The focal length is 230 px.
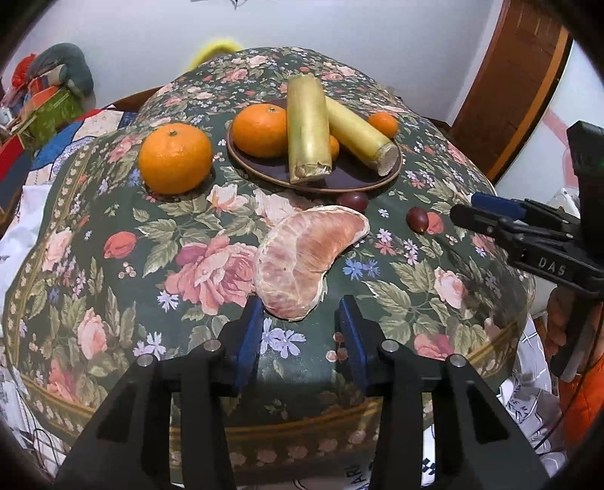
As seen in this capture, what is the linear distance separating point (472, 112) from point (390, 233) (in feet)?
7.477

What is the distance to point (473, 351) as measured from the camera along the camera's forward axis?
0.120 m

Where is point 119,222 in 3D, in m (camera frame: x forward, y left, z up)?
(0.140, 0.144, 0.016)

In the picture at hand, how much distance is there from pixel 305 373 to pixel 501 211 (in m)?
0.212

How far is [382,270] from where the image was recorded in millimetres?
154

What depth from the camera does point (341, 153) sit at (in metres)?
0.235

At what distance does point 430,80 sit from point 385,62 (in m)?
0.506

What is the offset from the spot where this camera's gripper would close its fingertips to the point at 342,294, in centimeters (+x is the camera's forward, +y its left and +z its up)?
(1.0, -2.5, 0.3)

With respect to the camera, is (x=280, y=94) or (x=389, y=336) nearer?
(x=389, y=336)

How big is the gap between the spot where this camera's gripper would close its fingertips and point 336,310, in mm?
21

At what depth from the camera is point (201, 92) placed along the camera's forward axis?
39.8 cm

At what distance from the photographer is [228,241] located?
0.508 ft

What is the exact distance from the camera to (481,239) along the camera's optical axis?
191mm

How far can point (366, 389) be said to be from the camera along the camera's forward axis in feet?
0.209

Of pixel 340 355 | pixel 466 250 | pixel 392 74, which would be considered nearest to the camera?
pixel 340 355

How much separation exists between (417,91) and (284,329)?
7.078 feet

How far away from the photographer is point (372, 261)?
0.517ft

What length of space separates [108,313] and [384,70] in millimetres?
1931

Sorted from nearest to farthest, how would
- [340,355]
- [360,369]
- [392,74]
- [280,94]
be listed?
[360,369] < [340,355] < [280,94] < [392,74]

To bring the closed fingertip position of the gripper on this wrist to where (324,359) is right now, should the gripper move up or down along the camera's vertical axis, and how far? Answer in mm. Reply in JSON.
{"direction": "down", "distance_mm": 28}

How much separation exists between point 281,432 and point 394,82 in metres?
2.029

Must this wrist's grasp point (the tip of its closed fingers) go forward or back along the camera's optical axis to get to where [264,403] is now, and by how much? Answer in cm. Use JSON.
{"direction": "back", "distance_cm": 3.5}

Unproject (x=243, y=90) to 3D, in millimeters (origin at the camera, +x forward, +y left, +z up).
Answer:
(400, 125, 322)

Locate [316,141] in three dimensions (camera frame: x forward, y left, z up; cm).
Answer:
(16.2, -1.0, 7.6)

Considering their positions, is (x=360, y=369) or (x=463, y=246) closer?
(x=360, y=369)

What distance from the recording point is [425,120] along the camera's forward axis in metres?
0.372
